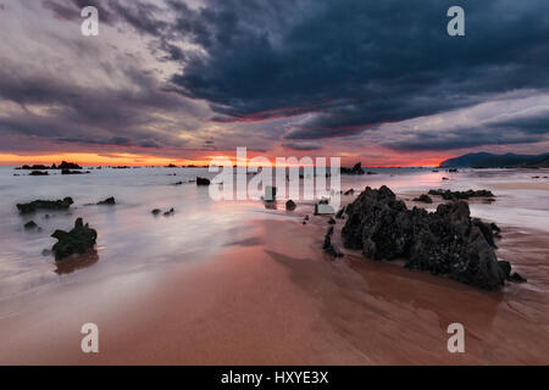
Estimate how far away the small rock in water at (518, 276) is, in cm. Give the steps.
Edge pixels: (511, 274), (526, 282)
Physical size ≈ 30.6 cm
Apparent size = √((526 − 511)² + (282 − 274)²) = 17 px
Focal length ≈ 230 px
Depth = focal length × physical size ÷ apparent size = 230 × 30.6 ÷ 17 = 414.0 cm
